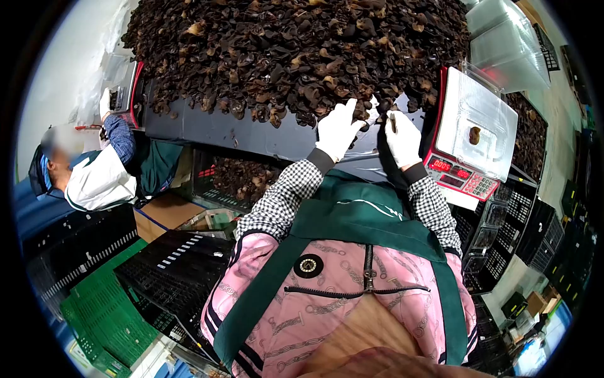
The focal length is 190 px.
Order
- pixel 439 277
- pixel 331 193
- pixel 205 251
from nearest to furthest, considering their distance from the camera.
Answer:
pixel 439 277 < pixel 331 193 < pixel 205 251

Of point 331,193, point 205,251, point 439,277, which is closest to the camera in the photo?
point 439,277

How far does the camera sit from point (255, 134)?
1.737 feet

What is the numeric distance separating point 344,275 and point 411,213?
320 millimetres

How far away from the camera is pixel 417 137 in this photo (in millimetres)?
383

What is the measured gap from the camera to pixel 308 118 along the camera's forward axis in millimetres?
475

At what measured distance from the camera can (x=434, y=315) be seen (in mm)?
141

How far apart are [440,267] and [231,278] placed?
26.6 cm

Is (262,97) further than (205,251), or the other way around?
(205,251)

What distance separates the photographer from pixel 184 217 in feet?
5.509

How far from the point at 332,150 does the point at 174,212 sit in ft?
6.136

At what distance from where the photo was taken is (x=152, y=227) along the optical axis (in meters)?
1.100

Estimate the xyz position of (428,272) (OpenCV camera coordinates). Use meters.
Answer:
(0.156, 0.112, 0.195)

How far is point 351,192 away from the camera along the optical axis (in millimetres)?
424

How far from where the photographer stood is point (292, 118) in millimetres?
501

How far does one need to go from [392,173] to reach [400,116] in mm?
176

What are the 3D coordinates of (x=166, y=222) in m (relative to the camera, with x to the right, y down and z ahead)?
(-1.445, 0.370, 1.552)

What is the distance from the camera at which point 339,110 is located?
41.5 cm

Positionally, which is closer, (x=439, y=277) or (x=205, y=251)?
(x=439, y=277)

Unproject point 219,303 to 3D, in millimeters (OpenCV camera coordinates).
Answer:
(-98, 129, 166)

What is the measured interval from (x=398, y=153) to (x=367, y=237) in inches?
9.51

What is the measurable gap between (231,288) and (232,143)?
0.468 m
